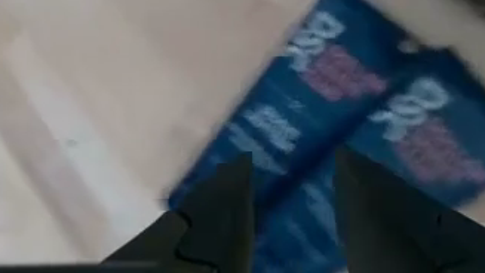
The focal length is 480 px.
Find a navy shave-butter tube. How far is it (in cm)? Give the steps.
Position in the image: (321, 86)
Edge pixels: (250, 90), (327, 148)
Span in pixels = √((327 − 250)² + (148 − 90)²) = 96 px
True span ≈ 3.4 cm
Distance = focal length × true span ÷ span in pixels = 480 × 3.4 ÷ 96 = 17.0 cm
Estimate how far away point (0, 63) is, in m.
0.237
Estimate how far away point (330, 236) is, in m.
0.153
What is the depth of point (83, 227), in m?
0.209
